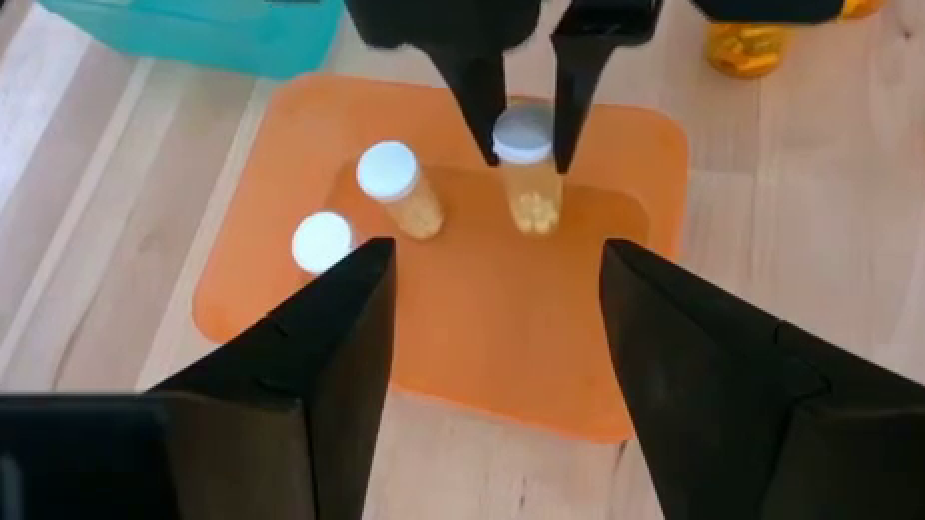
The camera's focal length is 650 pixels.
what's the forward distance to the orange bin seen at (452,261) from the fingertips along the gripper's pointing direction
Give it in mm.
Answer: That'd be 191 mm.
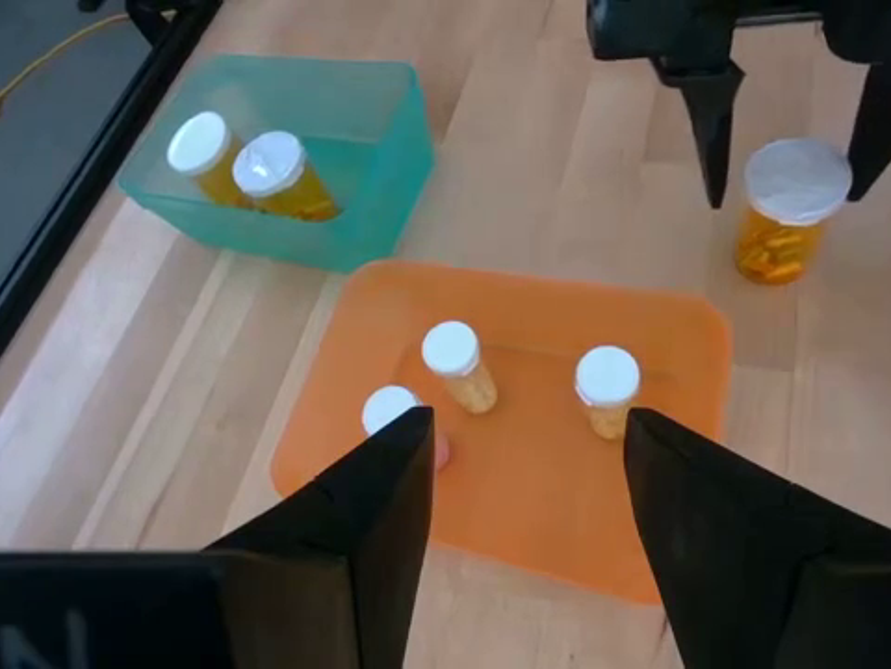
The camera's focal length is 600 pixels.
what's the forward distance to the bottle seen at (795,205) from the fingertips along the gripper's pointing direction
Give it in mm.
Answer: That'd be 183 mm.
